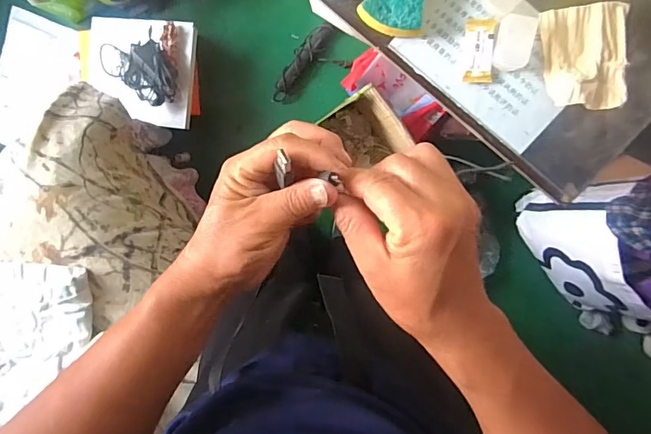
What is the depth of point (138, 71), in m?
1.11
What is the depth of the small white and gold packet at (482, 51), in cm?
53.3
